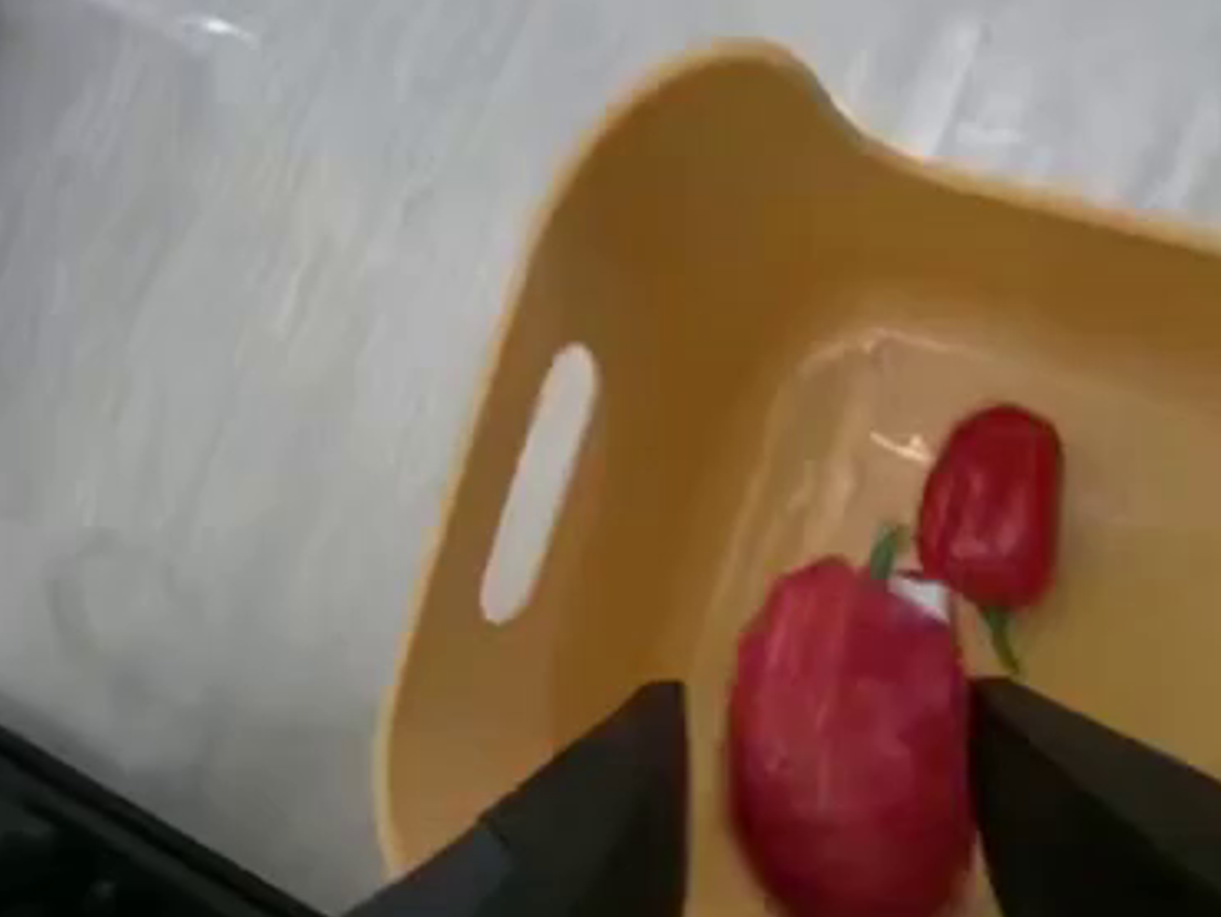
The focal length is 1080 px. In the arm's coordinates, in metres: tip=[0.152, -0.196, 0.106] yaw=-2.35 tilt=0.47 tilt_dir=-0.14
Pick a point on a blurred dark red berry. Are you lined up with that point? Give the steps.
Blurred dark red berry: pixel (852, 756)
Going straight down, the gripper lands at: (819, 736)
Offset right in the image ≈ 0.004 m
Offset up in the image ≈ -0.002 m
Image right, in the arm's axes = (cos(yaw), sin(yaw)) = (cos(-2.35), sin(-2.35)) = (-0.703, -0.711)
Image up, in the arm's axes = (-sin(yaw), cos(yaw)) = (0.711, -0.703)
Move = offset right × image right + offset up × image up = 0.004 × (-0.703, -0.711) + (-0.002) × (0.711, -0.703) = (-0.004, -0.001) m
Target = tip + move = (0.152, -0.196) + (-0.004, -0.001) = (0.148, -0.197) m
Length of the move = √((-0.004)² + (-0.001)²) = 0.004 m
Lined up (within 0.02 m)? 0.004 < 0.02, so yes
